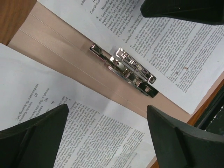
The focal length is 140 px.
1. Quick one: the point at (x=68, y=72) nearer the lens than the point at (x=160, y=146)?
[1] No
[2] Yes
[1]
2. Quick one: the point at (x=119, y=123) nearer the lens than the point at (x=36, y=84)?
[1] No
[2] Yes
[1]
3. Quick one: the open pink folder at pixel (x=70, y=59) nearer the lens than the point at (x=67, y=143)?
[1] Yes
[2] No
[1]
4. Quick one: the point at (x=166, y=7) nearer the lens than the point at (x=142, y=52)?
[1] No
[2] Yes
[2]
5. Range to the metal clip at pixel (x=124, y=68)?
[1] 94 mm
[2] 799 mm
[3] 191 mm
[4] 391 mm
[3]
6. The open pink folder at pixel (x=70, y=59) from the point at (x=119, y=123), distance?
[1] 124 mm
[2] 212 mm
[1]
